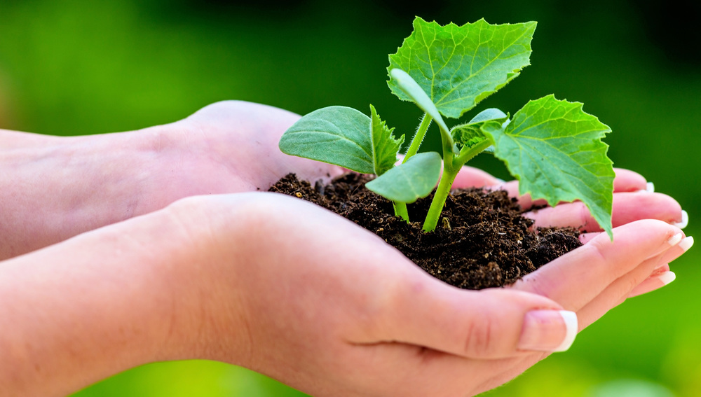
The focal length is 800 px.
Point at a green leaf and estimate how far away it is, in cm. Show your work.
Position in the image: (461, 61)
Edges: (388, 70), (530, 49)
Span in the image = √((530 − 388)² + (70 − 49)²) = 144 px
Real span ≈ 5.1 cm
Depth = focal length × real span ÷ span in the image = 800 × 5.1 ÷ 144 = 28.3 cm
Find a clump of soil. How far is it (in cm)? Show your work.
Position in the image: (457, 238)
Edges: (272, 187), (577, 246)
Span in the image = √((577 − 272)² + (246 − 187)²) = 311 px
Real span ≈ 10.9 cm
Depth = focal length × real span ÷ span in the image = 800 × 10.9 ÷ 311 = 28.0 cm
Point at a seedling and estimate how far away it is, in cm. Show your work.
Position in the image: (451, 92)
Edges: (302, 117), (608, 145)
Span in the image = √((608 − 302)² + (145 − 117)²) = 307 px
Real span ≈ 10.4 cm
Depth = focal length × real span ÷ span in the image = 800 × 10.4 ÷ 307 = 27.1 cm
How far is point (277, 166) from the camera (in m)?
0.340
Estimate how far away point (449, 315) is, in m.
0.221
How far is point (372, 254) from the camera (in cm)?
22.6
